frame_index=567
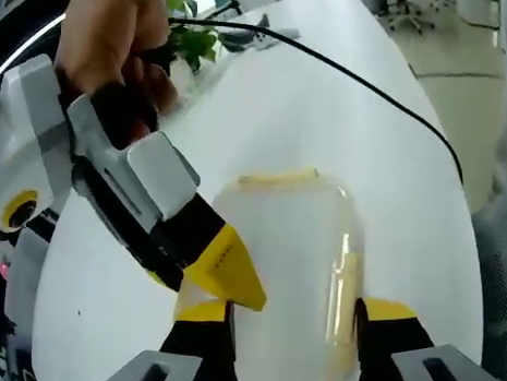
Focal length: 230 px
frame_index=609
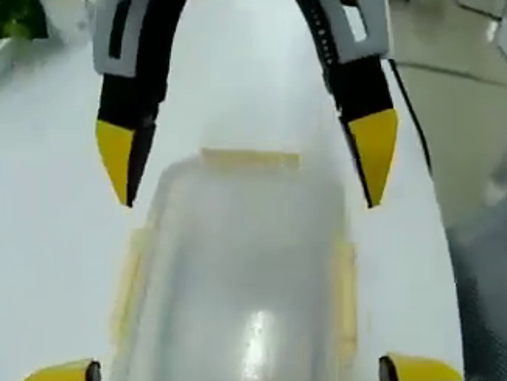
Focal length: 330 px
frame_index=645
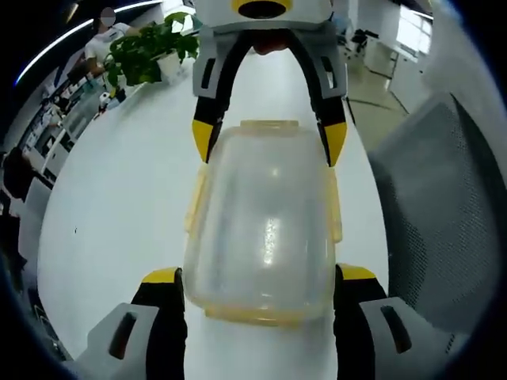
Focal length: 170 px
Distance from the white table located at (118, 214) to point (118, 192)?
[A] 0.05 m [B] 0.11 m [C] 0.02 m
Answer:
A
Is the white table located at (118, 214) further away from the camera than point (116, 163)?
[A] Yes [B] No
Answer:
B
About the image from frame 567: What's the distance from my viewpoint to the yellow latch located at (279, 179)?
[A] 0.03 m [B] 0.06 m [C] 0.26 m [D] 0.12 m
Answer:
C
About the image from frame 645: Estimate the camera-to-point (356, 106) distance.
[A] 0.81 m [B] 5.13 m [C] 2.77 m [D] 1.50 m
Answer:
D
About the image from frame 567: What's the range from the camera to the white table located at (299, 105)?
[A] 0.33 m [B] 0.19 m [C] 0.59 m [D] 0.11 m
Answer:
A
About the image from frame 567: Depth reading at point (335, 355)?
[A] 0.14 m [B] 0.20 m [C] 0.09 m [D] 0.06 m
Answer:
A
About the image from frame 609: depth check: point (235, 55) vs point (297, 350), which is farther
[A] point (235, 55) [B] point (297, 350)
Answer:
A
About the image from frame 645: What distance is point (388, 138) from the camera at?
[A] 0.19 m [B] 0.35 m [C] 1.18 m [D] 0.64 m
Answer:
A
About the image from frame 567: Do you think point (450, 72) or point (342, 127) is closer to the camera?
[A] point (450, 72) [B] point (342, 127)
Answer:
B
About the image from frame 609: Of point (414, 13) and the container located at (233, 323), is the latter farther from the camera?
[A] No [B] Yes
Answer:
A
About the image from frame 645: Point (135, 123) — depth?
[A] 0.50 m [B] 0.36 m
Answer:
B
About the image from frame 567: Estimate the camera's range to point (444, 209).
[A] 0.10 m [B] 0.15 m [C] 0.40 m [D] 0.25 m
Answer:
B
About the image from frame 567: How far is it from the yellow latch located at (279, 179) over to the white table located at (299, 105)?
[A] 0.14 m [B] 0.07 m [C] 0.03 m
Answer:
A
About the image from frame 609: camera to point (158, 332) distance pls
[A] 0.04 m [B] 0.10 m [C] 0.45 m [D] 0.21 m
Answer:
D
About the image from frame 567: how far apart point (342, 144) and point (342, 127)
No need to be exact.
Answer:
0.03 m.
